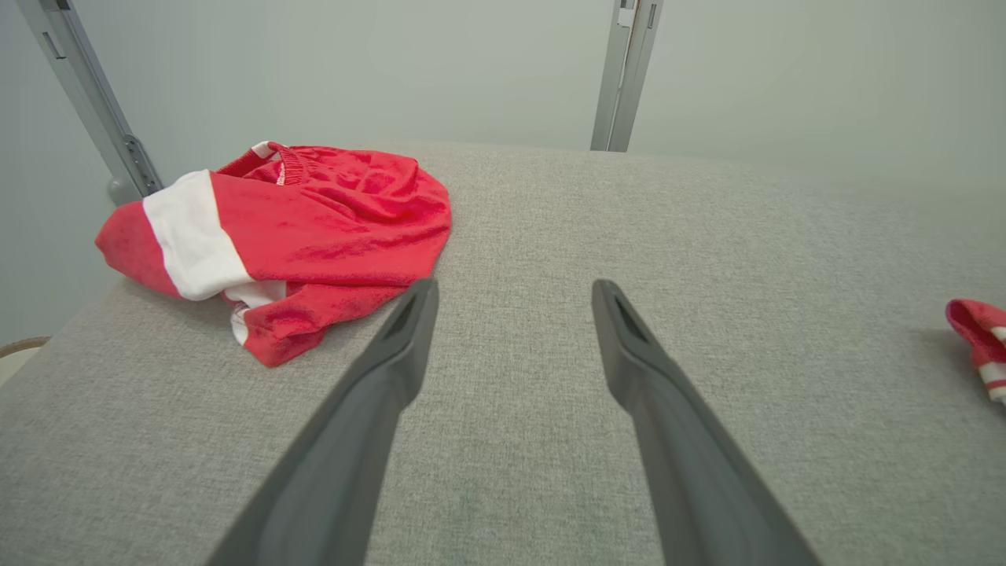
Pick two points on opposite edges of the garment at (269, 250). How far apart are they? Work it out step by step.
Physical size ~ 20.5 cm
Opposite edges: (177, 296), (427, 174)
Apparent size = sqrt((427 - 177)**2 + (296 - 174)**2) = 278 px
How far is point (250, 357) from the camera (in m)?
0.202
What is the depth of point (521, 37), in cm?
64.3
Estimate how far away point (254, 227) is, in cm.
21.6
